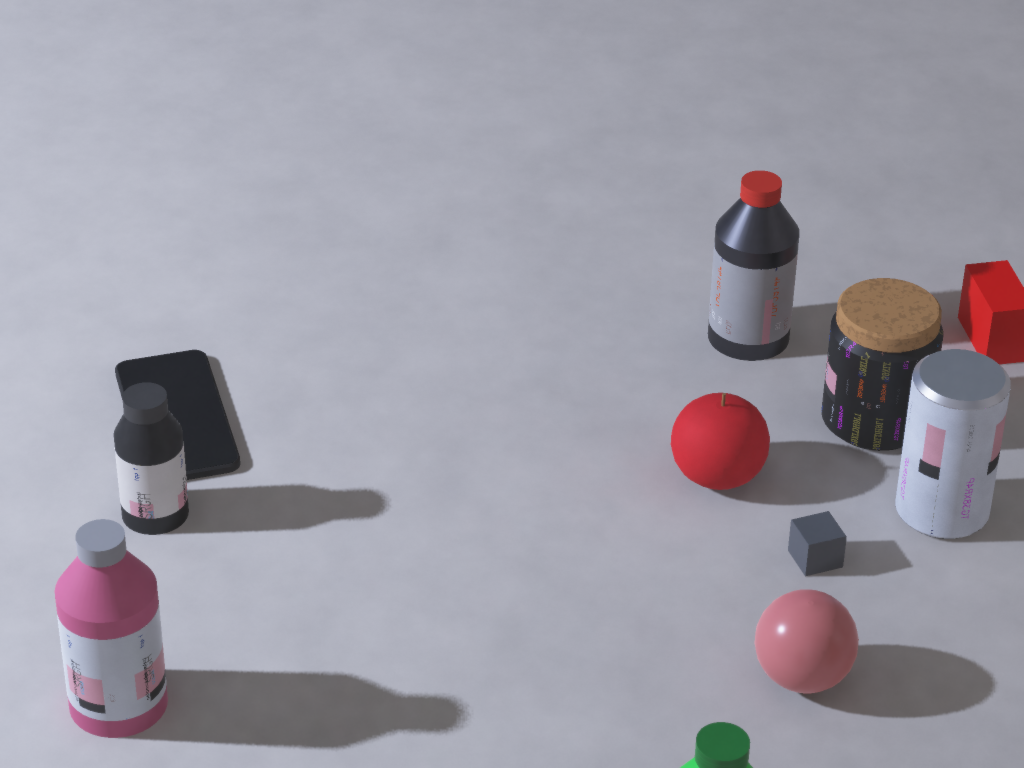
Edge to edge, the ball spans 7cm.
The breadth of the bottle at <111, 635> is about 6cm.
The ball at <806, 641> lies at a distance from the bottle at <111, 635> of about 44cm.
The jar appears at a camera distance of 183cm.
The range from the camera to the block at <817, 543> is 176cm.
